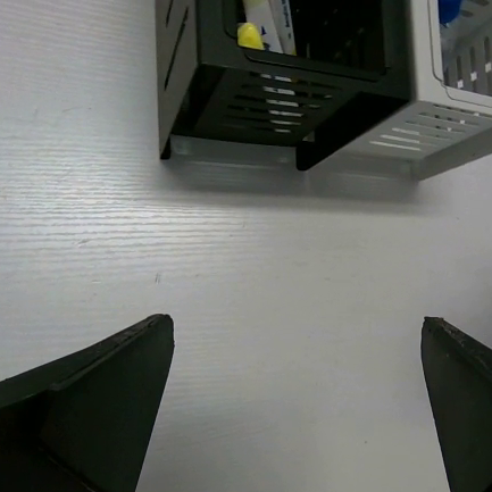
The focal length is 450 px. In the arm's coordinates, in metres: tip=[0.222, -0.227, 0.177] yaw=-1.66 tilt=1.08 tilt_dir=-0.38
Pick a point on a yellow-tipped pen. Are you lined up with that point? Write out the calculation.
Yellow-tipped pen: at (250, 35)
Where the gripper would land if it went straight down: (185, 328)
Offset right in the image: about -0.006 m (measured in the arm's xy plane; from this camera angle, the point appears right of the landing spot)
Offset up in the image: about 0.125 m
Image right, in the arm's axes = (cos(yaw), sin(yaw)) = (cos(-1.66), sin(-1.66)) = (-0.089, -0.996)
Image up, in the arm's axes = (-sin(yaw), cos(yaw)) = (0.996, -0.089)
Move = offset right * image right + offset up * image up = -0.006 * (-0.089, -0.996) + 0.125 * (0.996, -0.089) = (0.125, -0.005) m
Target = tip + move = (0.222, -0.227) + (0.125, -0.005) = (0.347, -0.232) m
Distance to move = sqrt(0.125^2 + (-0.005)^2) = 0.125 m
Lined up (within 0.02 m)? 0.125 >= 0.02, so no
